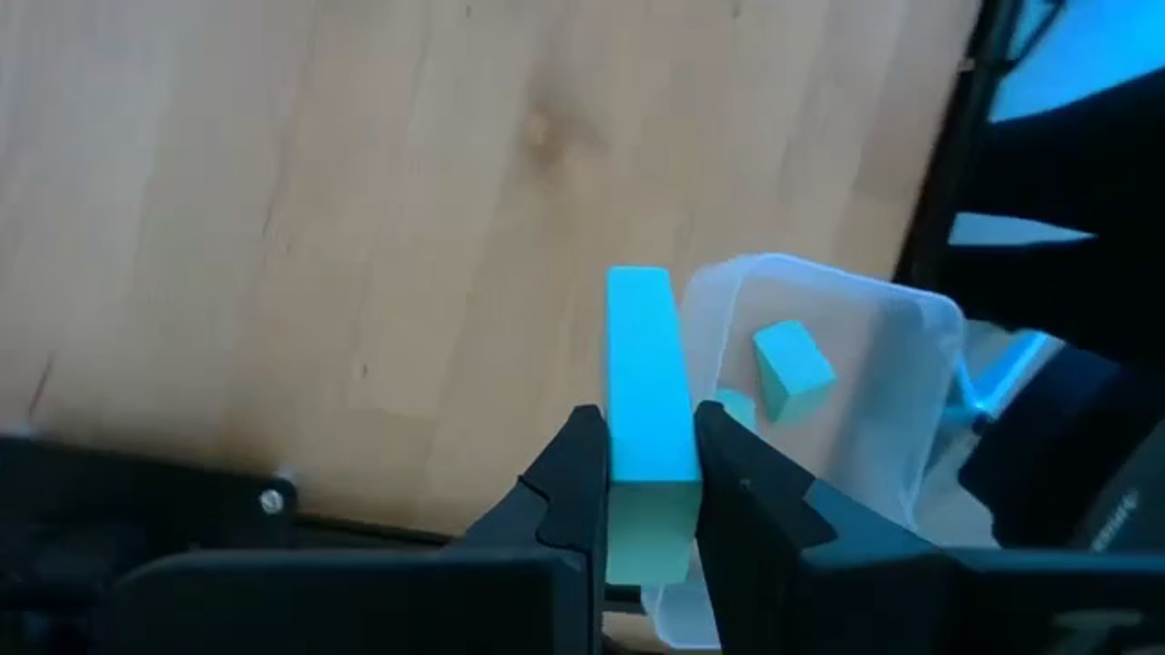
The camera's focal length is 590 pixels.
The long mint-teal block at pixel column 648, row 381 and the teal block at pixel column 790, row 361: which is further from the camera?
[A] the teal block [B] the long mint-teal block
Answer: A
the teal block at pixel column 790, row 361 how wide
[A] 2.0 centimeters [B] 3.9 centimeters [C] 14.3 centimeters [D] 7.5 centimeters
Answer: B
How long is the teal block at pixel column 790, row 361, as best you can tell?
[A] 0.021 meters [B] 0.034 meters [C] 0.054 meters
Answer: C
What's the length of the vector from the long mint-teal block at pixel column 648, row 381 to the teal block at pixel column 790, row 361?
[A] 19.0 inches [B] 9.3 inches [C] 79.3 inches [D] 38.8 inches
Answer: B
